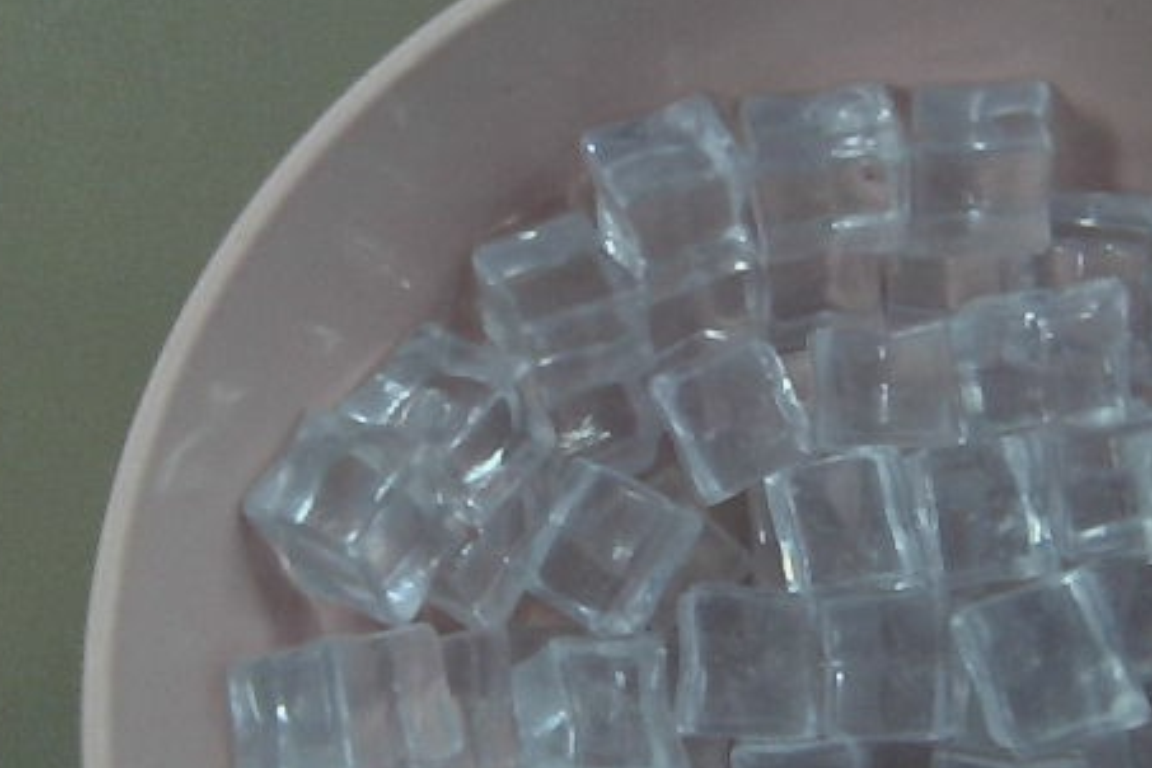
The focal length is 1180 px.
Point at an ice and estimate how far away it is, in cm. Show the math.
Position in the image: (334, 715)
Endpoints: (234, 729), (451, 699)
Size in pixels = sqrt((451 - 234)^2 + (729 - 699)^2) = 219 px
Real size: about 3.0 cm
Depth = focal length * real size / size in pixels = 1180 * 3.0 / 219 = 16.2 cm
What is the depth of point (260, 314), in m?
0.156
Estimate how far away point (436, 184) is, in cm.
17.1
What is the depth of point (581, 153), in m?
0.186
